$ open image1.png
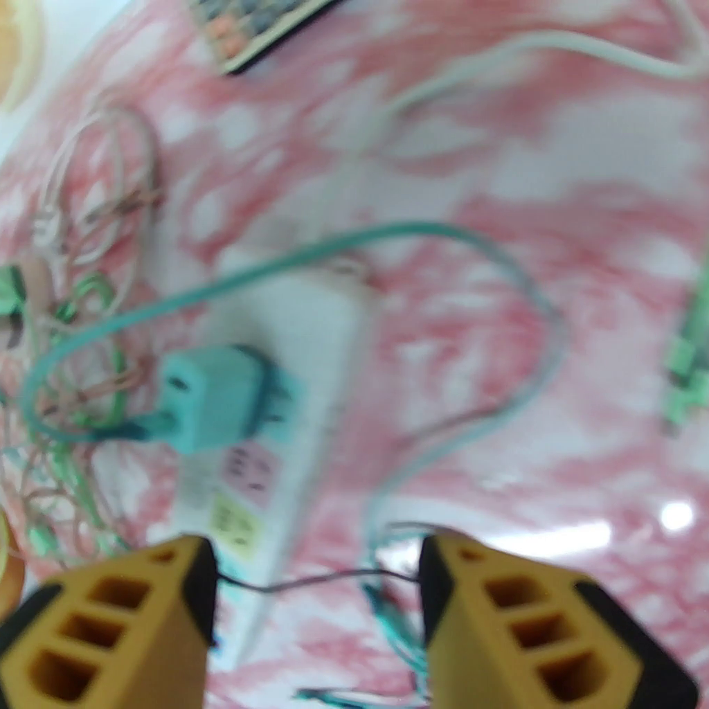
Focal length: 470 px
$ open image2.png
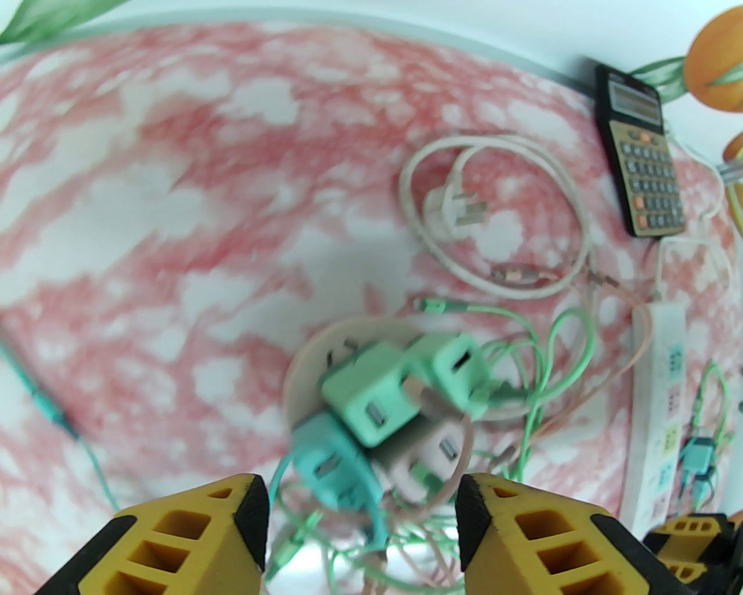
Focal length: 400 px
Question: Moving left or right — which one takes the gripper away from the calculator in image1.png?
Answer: right

